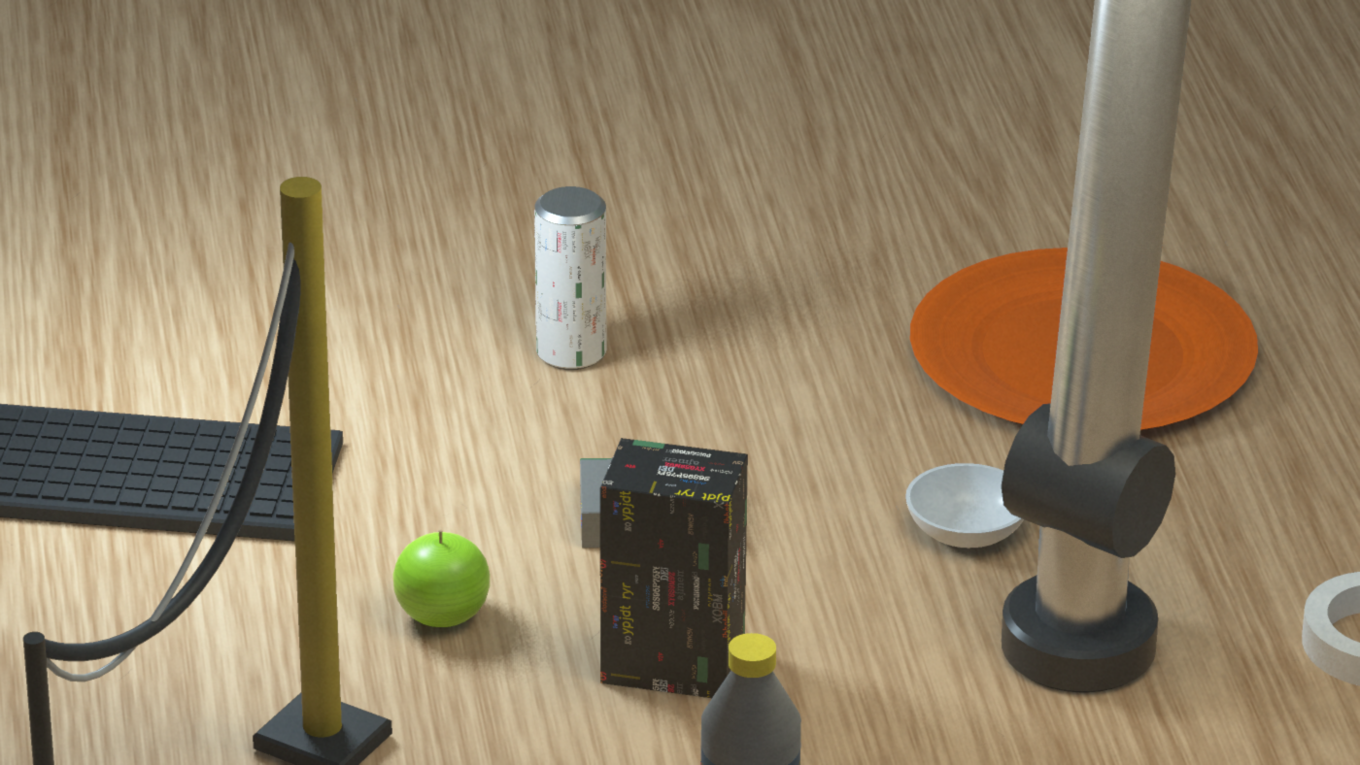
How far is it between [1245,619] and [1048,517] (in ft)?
0.68

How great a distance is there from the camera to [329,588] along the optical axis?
10.810 ft

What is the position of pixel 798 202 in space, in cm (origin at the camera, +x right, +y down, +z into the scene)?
(9.4, -14.3, 398.1)

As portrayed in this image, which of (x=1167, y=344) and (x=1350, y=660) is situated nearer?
(x=1350, y=660)

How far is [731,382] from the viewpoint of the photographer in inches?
147.95

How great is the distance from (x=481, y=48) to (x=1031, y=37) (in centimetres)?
46.2

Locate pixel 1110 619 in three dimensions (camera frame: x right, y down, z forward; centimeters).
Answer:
(29.5, 16.2, 342.6)

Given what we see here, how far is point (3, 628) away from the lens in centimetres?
348.4

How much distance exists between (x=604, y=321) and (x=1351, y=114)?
2.357 feet

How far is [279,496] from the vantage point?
3.60 m

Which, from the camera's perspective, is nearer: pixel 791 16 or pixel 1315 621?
pixel 1315 621

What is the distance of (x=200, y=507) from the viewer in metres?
3.58

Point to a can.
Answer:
(570, 278)

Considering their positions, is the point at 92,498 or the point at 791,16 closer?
the point at 92,498

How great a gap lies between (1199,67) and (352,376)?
0.83 m

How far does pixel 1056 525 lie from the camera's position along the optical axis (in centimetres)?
337.9

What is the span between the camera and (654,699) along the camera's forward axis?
3419mm

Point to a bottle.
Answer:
(751, 711)

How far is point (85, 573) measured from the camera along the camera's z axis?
11.620 feet
